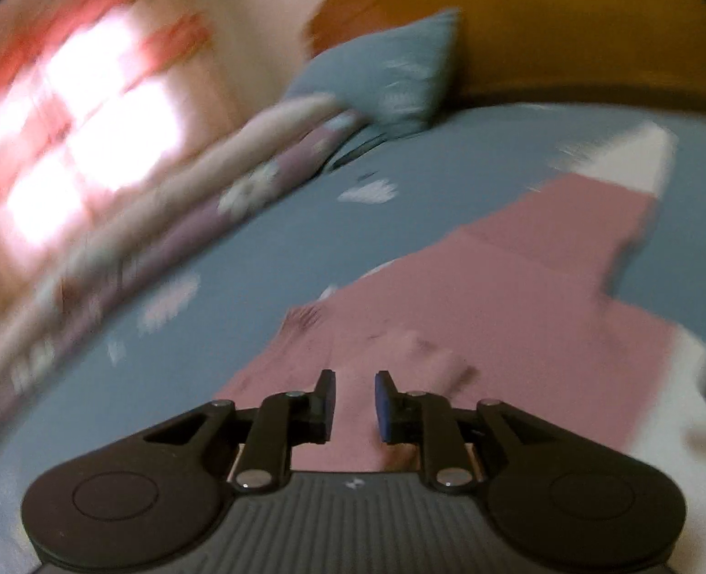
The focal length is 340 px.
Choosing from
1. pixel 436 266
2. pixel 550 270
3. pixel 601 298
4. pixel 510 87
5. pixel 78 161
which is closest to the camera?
pixel 601 298

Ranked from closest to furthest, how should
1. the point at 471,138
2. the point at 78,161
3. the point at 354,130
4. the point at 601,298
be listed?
the point at 601,298, the point at 471,138, the point at 354,130, the point at 78,161

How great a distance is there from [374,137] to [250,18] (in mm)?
1709

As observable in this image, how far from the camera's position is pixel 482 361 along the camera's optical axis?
0.608 ft

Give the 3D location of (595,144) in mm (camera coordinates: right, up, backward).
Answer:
(339, 203, -357)

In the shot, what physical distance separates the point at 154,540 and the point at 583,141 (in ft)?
1.865

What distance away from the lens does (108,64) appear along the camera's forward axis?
136.7cm

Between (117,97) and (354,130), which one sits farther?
(117,97)

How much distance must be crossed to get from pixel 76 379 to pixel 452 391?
65.8 centimetres

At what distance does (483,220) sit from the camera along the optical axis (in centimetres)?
29.7

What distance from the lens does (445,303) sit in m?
0.236

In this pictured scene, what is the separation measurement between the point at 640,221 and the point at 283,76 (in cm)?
214.1

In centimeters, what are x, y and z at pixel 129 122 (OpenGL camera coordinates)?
(-138.5, 103.6, -159.9)

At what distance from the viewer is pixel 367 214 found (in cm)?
44.7

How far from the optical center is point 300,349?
10.42 inches

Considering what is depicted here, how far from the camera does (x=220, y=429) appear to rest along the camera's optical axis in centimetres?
7.7

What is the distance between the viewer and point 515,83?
655 mm

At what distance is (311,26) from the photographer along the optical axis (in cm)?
118.0

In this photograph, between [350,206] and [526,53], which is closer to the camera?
[350,206]

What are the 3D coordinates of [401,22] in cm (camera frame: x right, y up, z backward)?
(15.0, 82.6, -81.4)

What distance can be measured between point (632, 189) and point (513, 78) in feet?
1.930

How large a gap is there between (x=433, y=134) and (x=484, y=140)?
0.193m
